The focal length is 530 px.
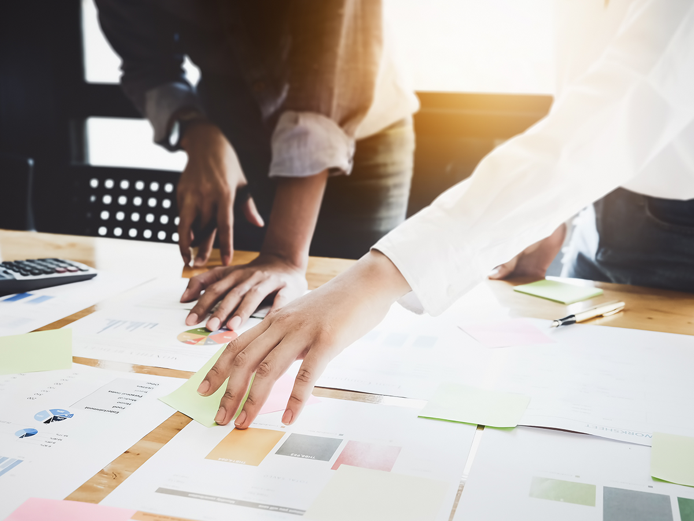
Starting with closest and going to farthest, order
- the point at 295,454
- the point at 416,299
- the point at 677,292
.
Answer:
the point at 295,454
the point at 416,299
the point at 677,292

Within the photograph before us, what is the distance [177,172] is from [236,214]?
0.86 ft

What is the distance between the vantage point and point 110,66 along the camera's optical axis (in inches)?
56.6

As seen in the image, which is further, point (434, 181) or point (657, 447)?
point (434, 181)

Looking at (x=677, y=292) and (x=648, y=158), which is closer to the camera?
(x=648, y=158)

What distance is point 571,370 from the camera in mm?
484

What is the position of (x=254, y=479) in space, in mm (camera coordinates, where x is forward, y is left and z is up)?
(320, 57, -133)

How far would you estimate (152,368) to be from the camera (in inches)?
19.1

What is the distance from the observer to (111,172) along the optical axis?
1.51 meters

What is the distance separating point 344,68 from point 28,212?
1.10 m

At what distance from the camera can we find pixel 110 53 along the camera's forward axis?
4.67 ft

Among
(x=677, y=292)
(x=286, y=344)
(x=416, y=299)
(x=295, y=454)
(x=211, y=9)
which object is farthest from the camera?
(x=211, y=9)

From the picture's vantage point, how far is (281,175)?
114cm

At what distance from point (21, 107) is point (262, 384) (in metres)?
1.60

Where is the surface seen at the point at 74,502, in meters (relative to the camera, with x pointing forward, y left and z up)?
(0.30, 0.16, -0.14)

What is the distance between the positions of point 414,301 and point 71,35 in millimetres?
1437

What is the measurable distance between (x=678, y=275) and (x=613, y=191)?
17 cm

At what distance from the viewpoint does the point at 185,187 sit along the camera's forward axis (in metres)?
1.33

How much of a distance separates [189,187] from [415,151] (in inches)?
22.4

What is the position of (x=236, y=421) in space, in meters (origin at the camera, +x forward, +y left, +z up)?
(0.38, 0.08, -0.12)

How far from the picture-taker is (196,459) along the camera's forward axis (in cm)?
34

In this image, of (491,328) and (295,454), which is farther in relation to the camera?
(491,328)

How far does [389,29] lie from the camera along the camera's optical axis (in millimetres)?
1218
